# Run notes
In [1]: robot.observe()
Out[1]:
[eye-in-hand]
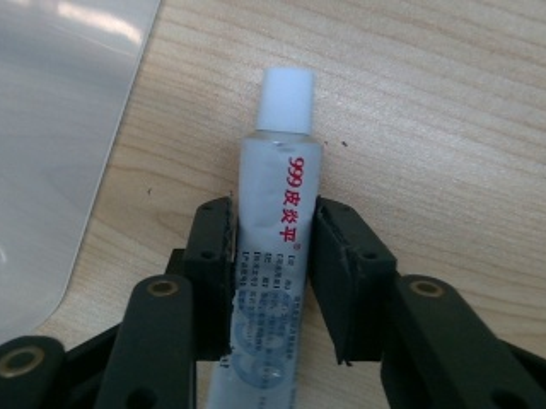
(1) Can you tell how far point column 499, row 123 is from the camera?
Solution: 12.1 centimetres.
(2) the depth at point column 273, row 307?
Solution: 9.2 centimetres.
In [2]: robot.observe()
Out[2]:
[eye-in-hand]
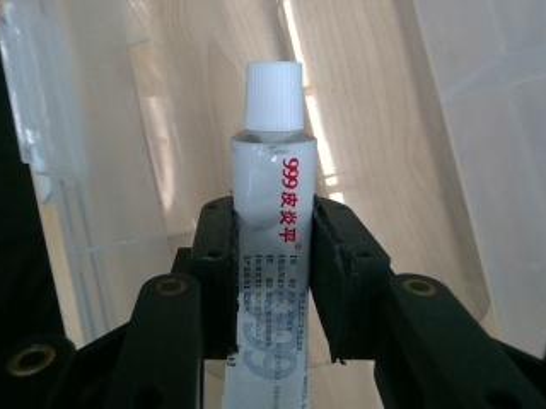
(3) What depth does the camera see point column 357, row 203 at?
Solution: 23.3 centimetres.
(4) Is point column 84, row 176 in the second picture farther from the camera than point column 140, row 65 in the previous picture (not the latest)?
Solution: Yep.
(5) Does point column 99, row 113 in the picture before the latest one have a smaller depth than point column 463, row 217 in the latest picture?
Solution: Yep.
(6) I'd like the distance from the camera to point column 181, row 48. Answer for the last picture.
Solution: 23.4 centimetres.
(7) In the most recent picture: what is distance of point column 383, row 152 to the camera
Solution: 23.5 centimetres.
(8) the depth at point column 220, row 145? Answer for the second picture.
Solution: 23.2 centimetres.
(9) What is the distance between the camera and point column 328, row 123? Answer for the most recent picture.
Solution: 23.5 centimetres.
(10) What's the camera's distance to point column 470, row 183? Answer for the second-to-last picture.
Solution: 12.3 centimetres.
